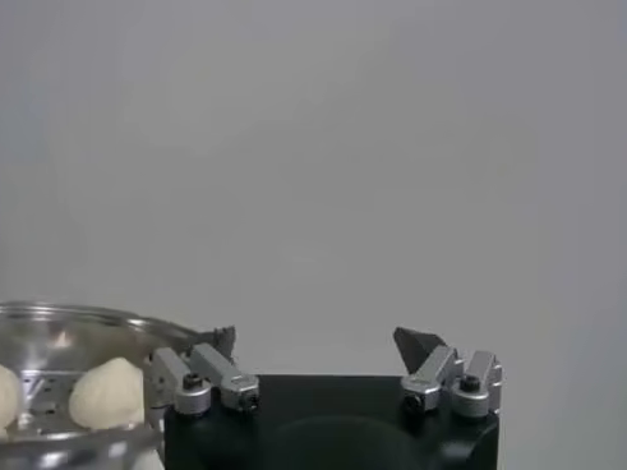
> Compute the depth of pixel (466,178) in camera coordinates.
about 513 mm
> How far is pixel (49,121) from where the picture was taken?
about 629 mm
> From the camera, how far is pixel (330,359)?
about 563 mm
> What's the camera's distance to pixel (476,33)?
about 514 mm
